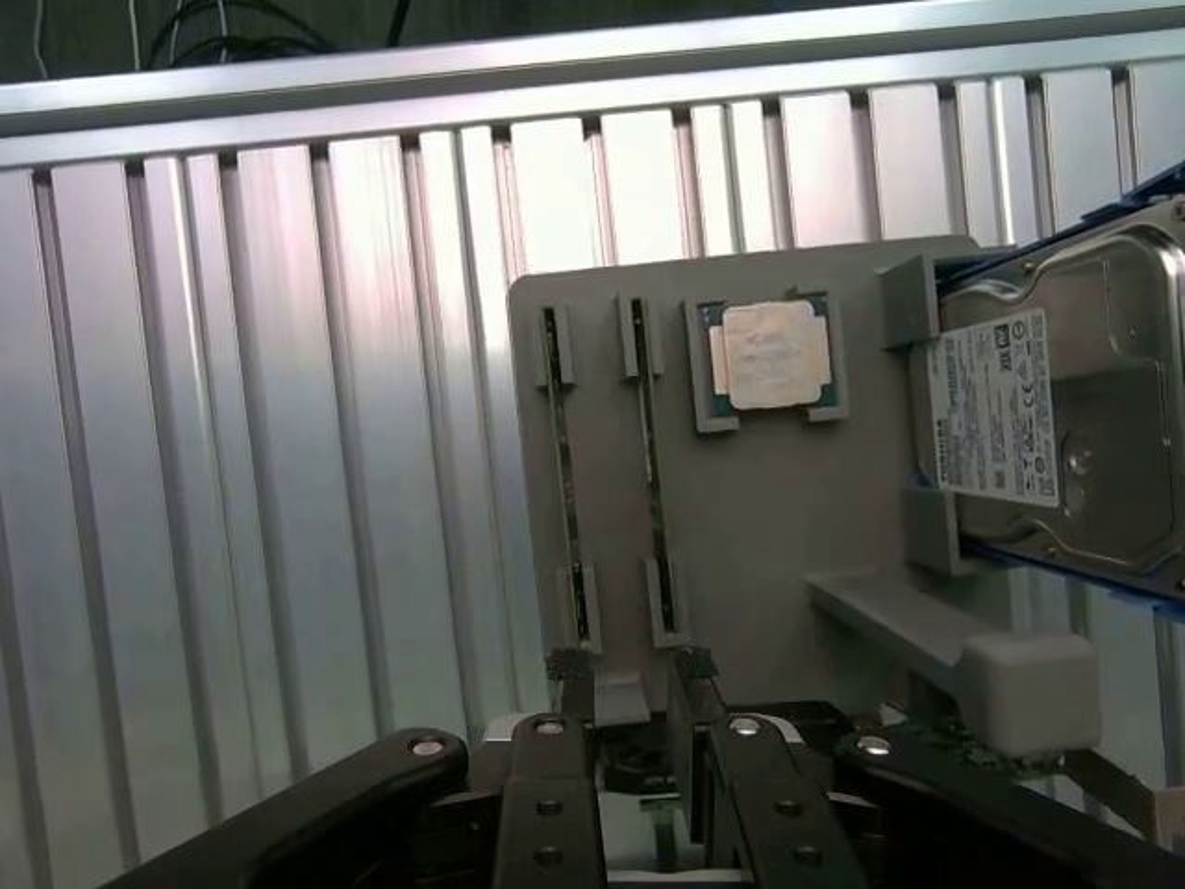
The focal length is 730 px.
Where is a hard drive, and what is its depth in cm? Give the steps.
Pixel: (1050, 378)
Endpoints: (1047, 247), (1047, 565)
Size in the image = 565 - 247 = 318 px
Actual size ≈ 10.1 cm
Distance = focal length × actual size / size in the image = 730 × 10.1 / 318 = 23.2 cm
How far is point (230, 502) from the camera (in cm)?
31.8
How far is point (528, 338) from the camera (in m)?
0.313
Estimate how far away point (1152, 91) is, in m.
0.326
